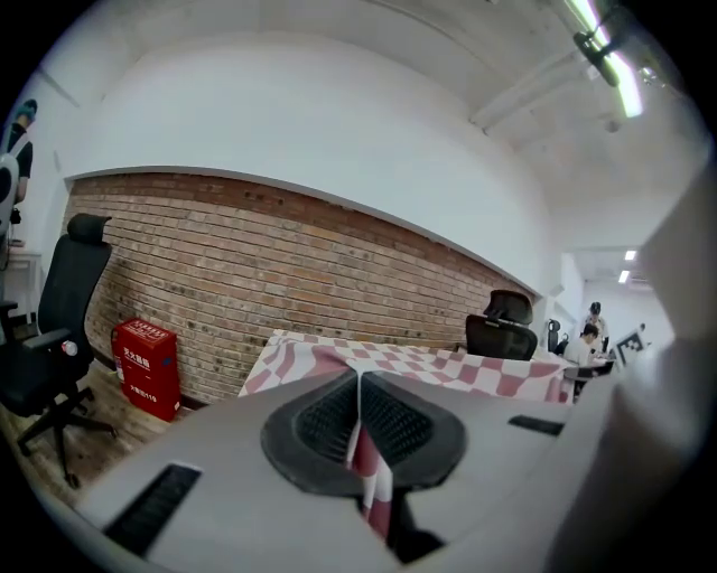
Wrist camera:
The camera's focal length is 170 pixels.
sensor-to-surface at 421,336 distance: 112.9 centimetres.
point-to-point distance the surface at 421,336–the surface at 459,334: 41.4 centimetres.
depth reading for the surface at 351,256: 95.1 centimetres.
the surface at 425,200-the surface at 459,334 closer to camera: The surface at 425,200.
